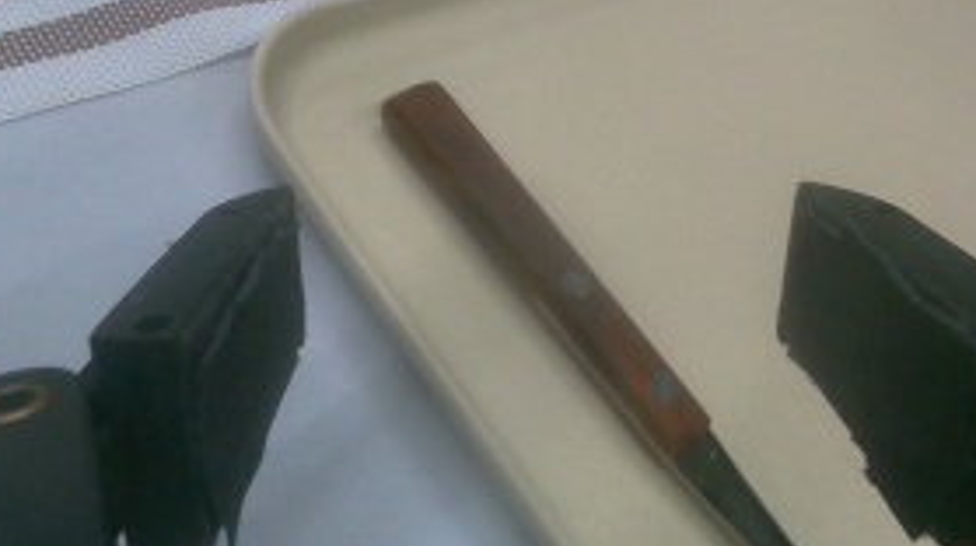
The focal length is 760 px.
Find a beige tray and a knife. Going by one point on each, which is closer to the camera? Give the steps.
Beige tray: pixel (837, 33), depth ≈ 26.9 cm
Knife: pixel (428, 127), depth ≈ 17.7 cm
Compare the depths: 17.7 < 26.9
Answer: knife
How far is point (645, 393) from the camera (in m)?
0.15
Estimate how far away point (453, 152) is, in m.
0.17
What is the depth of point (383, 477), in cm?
13.7
